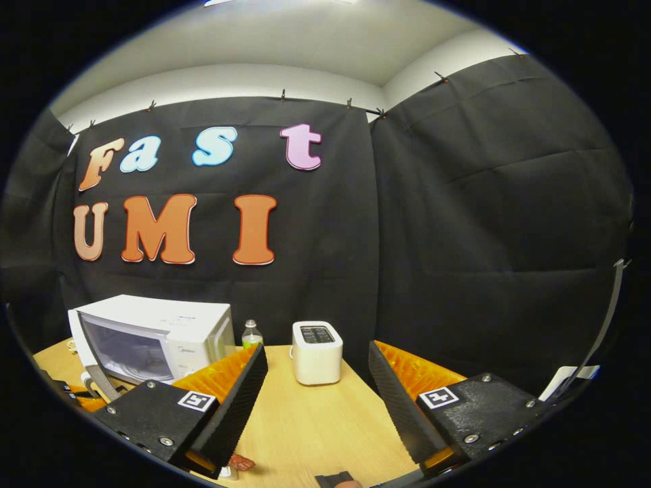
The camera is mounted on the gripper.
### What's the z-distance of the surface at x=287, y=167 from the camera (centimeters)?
88.2 centimeters.

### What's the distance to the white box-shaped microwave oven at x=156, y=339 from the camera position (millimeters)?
290 millimeters.

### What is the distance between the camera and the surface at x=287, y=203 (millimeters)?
873 millimeters.

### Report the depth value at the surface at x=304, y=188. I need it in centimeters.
90.6 centimeters.

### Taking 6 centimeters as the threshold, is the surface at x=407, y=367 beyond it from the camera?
Yes.

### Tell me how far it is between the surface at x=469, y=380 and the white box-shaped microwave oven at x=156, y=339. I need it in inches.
18.7 inches.

